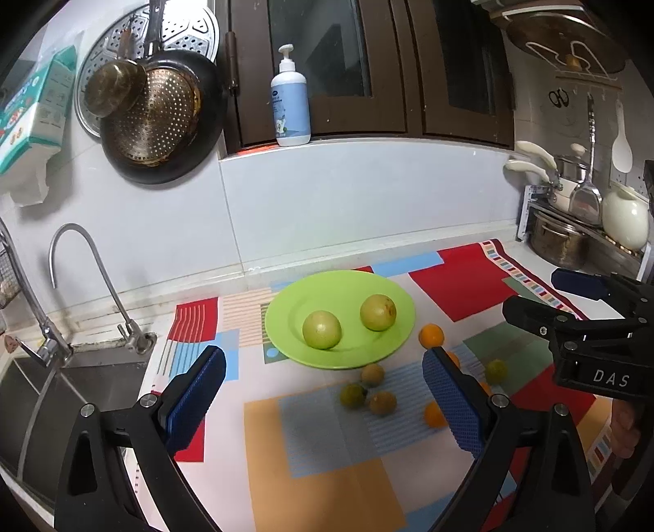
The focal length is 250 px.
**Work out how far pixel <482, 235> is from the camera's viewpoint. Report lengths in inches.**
20.8 in.

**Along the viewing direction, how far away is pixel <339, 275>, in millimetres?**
453 mm.

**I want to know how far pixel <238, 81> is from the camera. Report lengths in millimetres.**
330 mm.

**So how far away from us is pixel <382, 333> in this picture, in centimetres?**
33.0 cm.

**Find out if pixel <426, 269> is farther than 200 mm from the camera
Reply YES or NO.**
YES.

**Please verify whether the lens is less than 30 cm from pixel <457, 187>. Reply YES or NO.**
NO.

